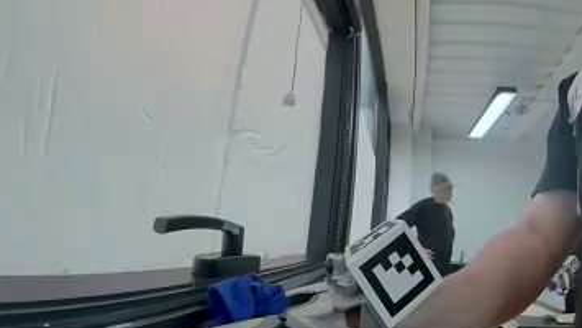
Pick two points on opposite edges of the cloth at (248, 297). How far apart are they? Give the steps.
Physical span: about 7.4 cm
Edges: (207, 304), (285, 291)
Span in the image = sqrt((285 - 207)^2 + (304 - 291)^2) = 79 px
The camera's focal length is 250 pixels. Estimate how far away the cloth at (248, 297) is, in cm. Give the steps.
Depth = focal length * physical span / span in the image = 250 * 7.4 / 79 = 23.4 cm
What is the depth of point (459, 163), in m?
3.18
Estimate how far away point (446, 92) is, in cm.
254.4
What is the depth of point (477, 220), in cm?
297.1
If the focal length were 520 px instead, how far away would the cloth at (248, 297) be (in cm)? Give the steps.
Depth = focal length * physical span / span in the image = 520 * 7.4 / 79 = 48.7 cm
